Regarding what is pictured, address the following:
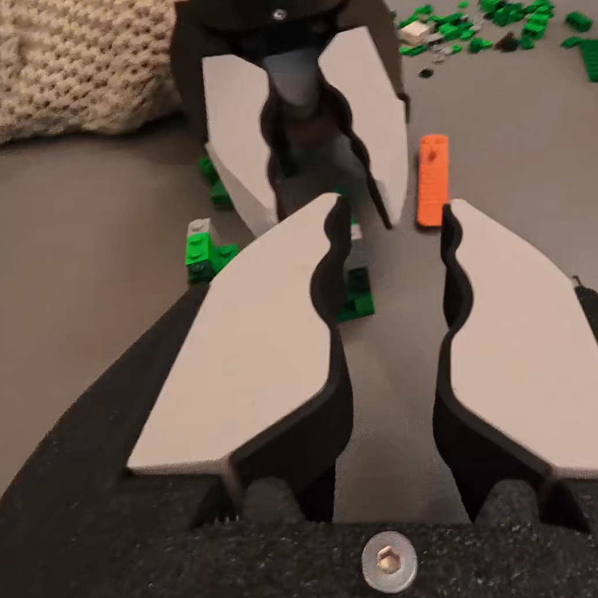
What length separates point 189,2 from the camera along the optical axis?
0.685ft

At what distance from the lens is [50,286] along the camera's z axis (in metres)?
0.267

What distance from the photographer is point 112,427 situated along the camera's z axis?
0.076 meters

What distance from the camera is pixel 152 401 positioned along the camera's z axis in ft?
0.258

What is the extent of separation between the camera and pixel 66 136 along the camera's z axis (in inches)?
14.47

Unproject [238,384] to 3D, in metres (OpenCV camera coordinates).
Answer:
(-0.008, 0.012, 0.079)

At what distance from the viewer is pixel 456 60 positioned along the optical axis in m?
0.336

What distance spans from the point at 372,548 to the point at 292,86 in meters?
0.218

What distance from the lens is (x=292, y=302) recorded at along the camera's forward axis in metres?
0.092

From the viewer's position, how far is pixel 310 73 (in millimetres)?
223

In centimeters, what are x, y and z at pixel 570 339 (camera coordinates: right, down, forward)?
(4.8, 0.7, 7.5)

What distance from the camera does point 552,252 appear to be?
203 mm

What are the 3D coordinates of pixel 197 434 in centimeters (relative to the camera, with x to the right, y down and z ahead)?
(-1.3, 1.8, 7.3)
